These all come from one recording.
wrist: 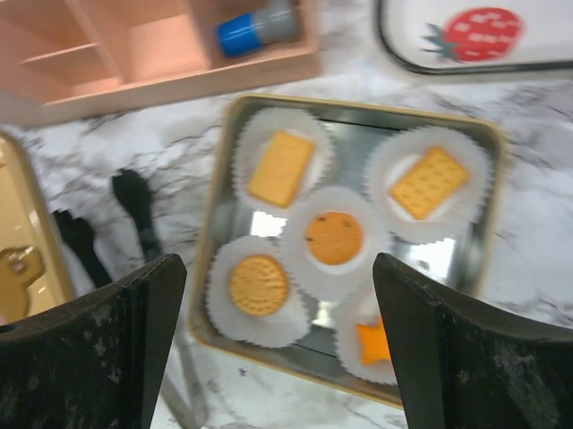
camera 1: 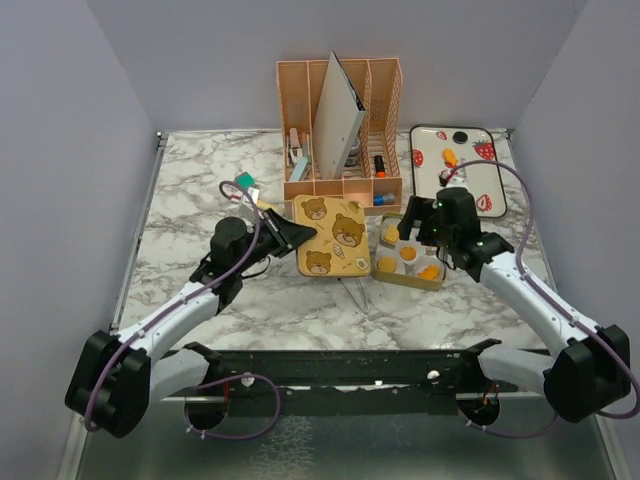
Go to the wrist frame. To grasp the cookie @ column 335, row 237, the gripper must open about 43 millimetres.
